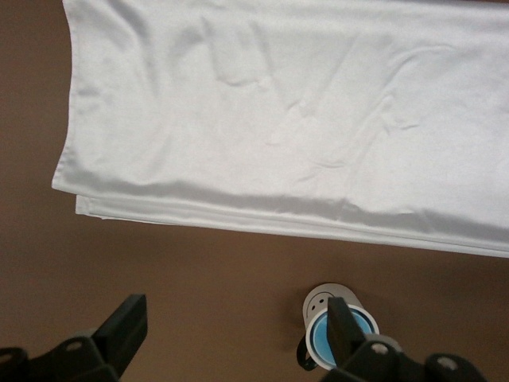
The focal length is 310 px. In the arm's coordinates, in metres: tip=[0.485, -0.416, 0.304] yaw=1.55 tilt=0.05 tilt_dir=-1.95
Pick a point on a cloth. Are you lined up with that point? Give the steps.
Cloth: pixel (345, 119)
Going straight down, the gripper lands at: (259, 221)
Offset right in the image ≈ 0.128 m
Offset up in the image ≈ 0.147 m
Image right, in the arm's axes = (cos(yaw), sin(yaw)) = (cos(1.55), sin(1.55)) = (0.021, 1.000)
Image up, in the arm's axes = (-sin(yaw), cos(yaw)) = (-1.000, 0.021)
Move = offset right × image right + offset up × image up = 0.128 × (0.021, 1.000) + 0.147 × (-1.000, 0.021) = (-0.144, 0.131) m
Target = tip + move = (0.485, -0.416) + (-0.144, 0.131) = (0.341, -0.285) m
Distance to move = √((-0.144)² + 0.131²) = 0.195 m
Lined up (within 0.02 m)? 0.195 ≥ 0.02, so no
